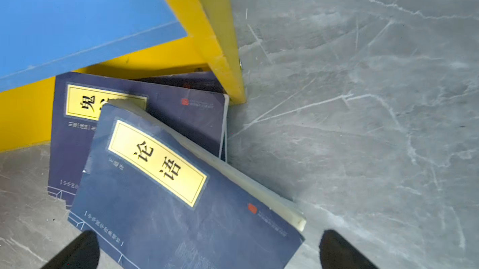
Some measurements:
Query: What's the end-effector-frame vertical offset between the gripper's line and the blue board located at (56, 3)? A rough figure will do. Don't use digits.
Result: Up by eight centimetres.
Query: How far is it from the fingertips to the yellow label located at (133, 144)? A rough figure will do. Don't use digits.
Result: Thirteen centimetres.
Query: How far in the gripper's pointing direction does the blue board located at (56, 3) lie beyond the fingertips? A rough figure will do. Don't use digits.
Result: Seven centimetres.
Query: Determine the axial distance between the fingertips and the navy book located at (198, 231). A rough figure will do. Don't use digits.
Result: Six centimetres.
